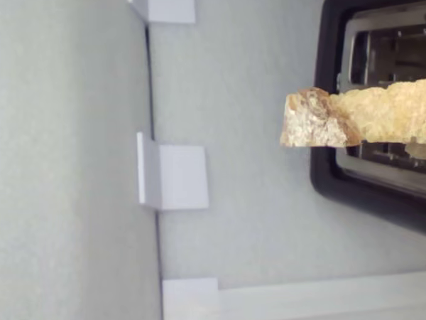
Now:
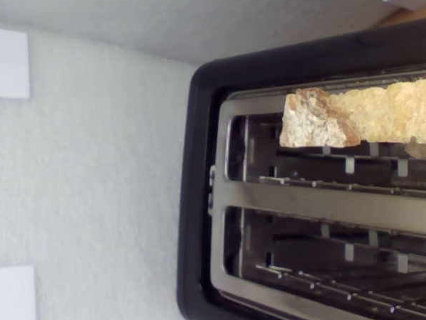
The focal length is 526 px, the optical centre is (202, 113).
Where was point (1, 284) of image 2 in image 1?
[183, 156]
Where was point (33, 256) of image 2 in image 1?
[203, 139]
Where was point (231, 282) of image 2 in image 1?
[351, 161]
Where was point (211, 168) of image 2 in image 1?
[338, 75]
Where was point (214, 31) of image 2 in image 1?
out of view
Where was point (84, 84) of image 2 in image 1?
[236, 10]
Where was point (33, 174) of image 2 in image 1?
[200, 81]
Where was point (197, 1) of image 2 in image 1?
out of view
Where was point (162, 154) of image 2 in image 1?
[300, 67]
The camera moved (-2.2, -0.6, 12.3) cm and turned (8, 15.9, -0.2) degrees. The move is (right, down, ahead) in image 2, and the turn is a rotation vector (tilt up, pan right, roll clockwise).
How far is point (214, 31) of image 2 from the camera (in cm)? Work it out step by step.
Match in image 1: out of view, so can't triangulate
Depth ≈ 57.8 cm
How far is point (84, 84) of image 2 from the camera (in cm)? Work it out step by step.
Match in image 1: (236, 10)
Lens distortion: small
Without the rotation = (236, 10) rotated by (-8, -15.9, 0.2) degrees = (89, 84)
Disparity in x = 89 - 84 = 5 px, too small to triangulate
Depth ≈ 53.2 cm
